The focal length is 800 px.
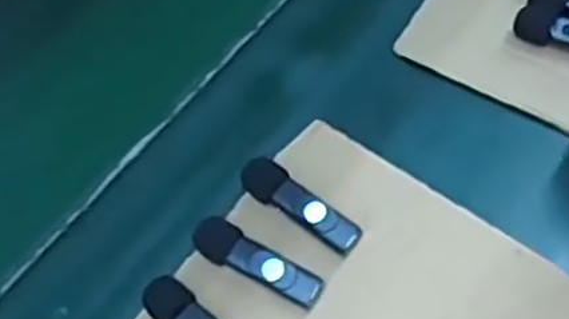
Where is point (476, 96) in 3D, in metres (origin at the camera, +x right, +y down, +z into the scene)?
(0.101, -0.033, 0.414)

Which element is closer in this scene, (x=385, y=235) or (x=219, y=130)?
(x=385, y=235)

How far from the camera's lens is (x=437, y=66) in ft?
1.388

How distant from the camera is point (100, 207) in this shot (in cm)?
41.8

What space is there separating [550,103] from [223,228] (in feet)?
0.583

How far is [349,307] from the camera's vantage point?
365 mm

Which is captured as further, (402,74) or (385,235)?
(402,74)

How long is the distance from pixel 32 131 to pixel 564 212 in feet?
0.909

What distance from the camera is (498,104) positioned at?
0.410 m

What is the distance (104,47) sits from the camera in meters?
0.467

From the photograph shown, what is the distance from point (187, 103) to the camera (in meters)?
0.442

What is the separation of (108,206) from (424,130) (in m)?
0.166

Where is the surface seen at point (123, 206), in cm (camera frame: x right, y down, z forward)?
(-8.1, 2.3, 41.7)

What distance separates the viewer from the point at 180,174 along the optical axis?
421mm

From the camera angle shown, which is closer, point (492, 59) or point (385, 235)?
point (385, 235)

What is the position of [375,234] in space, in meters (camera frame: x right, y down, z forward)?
(0.043, 0.035, 0.379)

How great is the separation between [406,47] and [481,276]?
5.31 inches

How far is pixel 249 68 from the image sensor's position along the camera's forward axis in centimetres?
44.1

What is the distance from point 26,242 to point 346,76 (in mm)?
183

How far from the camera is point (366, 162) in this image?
0.398 m

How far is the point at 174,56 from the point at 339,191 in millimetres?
141
